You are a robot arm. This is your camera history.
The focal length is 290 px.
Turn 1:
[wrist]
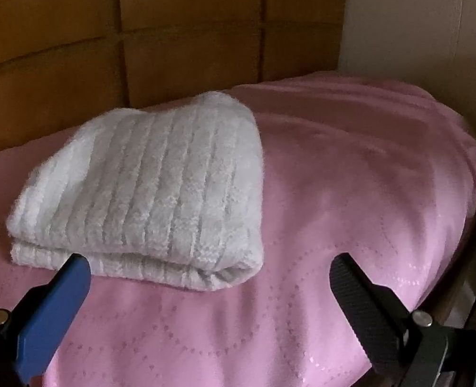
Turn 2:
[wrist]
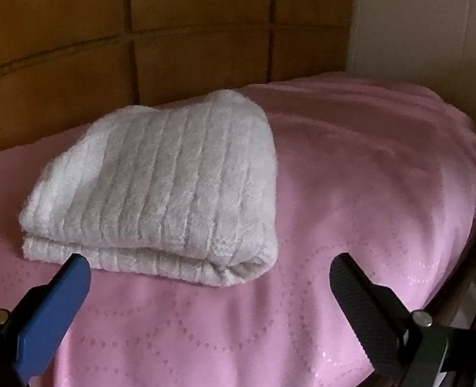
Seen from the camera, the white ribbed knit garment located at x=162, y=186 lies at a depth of 166 mm.
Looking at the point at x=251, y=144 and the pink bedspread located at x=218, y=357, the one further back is the point at x=251, y=144.
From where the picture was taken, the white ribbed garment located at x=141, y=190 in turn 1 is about 163 mm away.
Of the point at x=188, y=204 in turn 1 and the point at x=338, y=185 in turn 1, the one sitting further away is the point at x=338, y=185 in turn 1.
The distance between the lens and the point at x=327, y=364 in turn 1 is 150 mm.
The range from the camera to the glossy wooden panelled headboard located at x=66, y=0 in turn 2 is 309 mm.
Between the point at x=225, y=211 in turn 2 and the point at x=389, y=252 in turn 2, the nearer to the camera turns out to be the point at x=225, y=211 in turn 2.
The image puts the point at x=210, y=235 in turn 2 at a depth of 148 mm.
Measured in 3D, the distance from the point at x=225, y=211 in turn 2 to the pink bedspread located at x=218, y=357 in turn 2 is 82 mm.
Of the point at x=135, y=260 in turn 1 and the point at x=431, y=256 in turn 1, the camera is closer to the point at x=135, y=260 in turn 1.
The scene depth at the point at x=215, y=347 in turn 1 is 148 mm.
